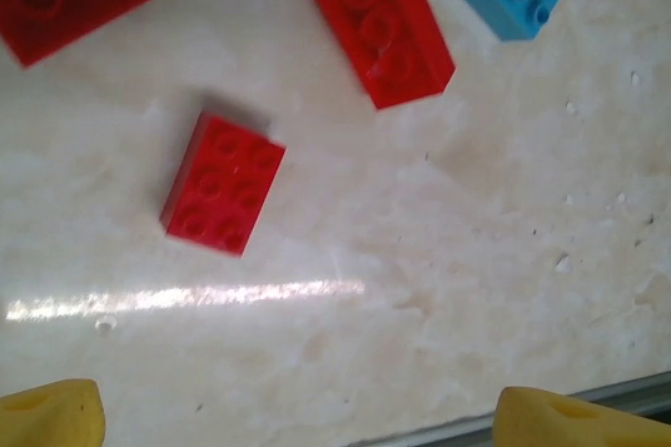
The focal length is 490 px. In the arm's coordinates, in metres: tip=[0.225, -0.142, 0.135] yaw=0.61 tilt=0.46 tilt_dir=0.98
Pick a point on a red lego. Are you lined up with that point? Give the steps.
Red lego: pixel (223, 183)
Going straight down, the gripper lands at: (181, 246)
Error right in the image ≈ 0.017 m
Error up in the image ≈ 0.022 m
Image right, in the arm's axes = (cos(yaw), sin(yaw)) = (cos(0.61), sin(0.61)) = (0.820, 0.573)
Image up, in the arm's axes = (-sin(yaw), cos(yaw)) = (-0.573, 0.820)
Move = error right * image right + error up * image up = 0.017 * (0.820, 0.573) + 0.022 * (-0.573, 0.820) = (0.001, 0.028) m
Target = tip + move = (0.225, -0.142) + (0.001, 0.028) = (0.226, -0.114) m
Distance to move = sqrt(0.001^2 + 0.028^2) = 0.028 m
Lined up (within 0.02 m)? 0.028 >= 0.02, so no
